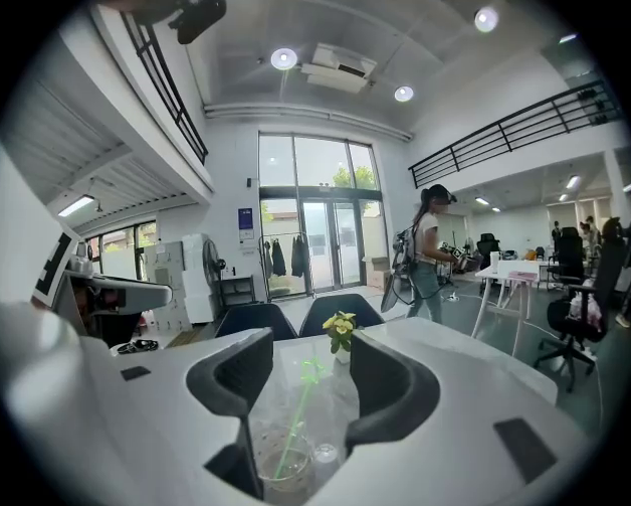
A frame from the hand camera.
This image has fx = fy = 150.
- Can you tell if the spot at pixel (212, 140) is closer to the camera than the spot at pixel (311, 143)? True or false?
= True
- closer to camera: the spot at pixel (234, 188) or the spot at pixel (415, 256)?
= spot at pixel (415, 256)
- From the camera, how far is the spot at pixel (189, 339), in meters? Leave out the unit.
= 1.84
